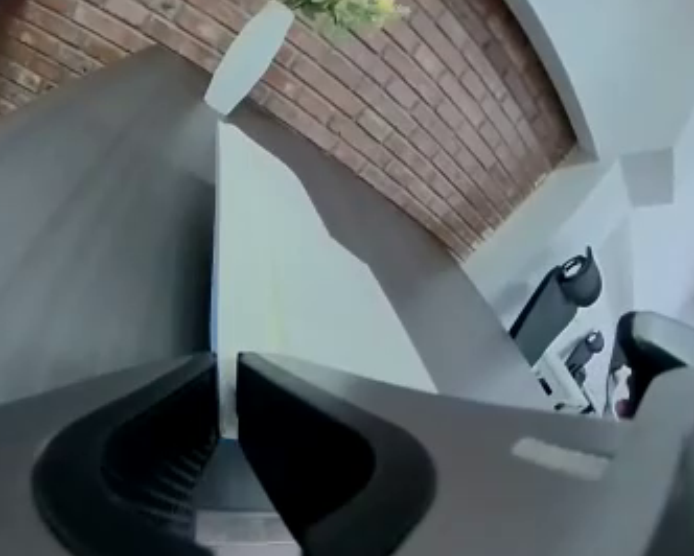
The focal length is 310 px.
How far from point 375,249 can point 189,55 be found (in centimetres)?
60.9

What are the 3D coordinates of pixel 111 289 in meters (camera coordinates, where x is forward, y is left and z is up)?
(0.126, 0.112, -0.011)

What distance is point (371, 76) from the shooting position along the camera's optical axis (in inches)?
29.69

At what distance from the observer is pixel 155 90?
12.40 inches

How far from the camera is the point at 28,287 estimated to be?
3.49 inches

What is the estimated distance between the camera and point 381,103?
32.23 inches

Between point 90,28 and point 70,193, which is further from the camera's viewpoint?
point 90,28

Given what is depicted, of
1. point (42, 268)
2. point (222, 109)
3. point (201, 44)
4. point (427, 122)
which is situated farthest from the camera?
point (427, 122)

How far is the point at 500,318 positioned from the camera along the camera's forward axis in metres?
1.411

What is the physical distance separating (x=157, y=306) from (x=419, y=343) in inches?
12.75

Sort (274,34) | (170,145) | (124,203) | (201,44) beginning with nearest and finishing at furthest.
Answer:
(124,203)
(170,145)
(274,34)
(201,44)

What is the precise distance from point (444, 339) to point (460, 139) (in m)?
0.758

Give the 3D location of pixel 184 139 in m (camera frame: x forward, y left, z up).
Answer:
(0.288, 0.170, 0.151)

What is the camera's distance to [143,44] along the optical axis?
19.12 inches

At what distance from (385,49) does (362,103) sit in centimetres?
15.6

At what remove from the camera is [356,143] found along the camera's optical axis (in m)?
0.879

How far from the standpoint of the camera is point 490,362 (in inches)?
24.14

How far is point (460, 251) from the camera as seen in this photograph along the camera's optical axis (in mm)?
1397

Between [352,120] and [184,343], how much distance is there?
828mm

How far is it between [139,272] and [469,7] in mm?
1028

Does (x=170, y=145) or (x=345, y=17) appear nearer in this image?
(x=170, y=145)

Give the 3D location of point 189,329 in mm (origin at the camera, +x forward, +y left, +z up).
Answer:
(154, 80, -30)

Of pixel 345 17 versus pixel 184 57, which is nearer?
pixel 345 17
